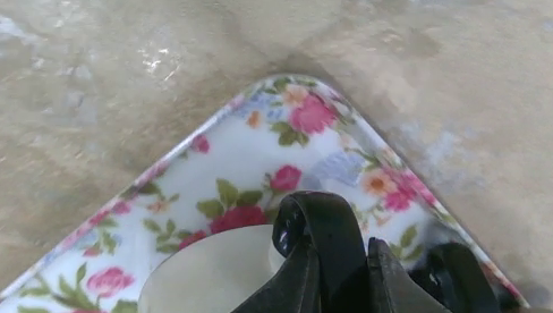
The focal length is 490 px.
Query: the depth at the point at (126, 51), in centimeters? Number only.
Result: 16.8
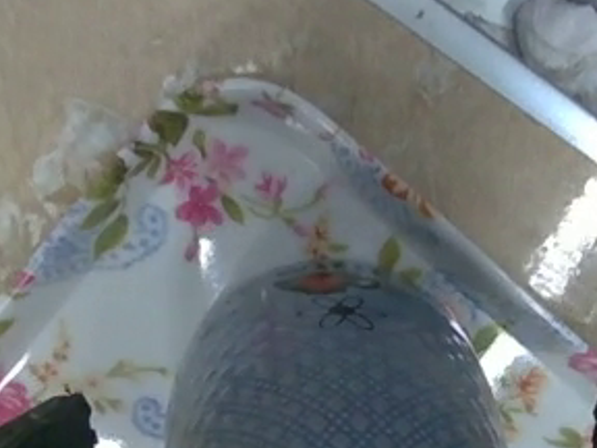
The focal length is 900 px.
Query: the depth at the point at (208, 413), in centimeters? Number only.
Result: 14.2
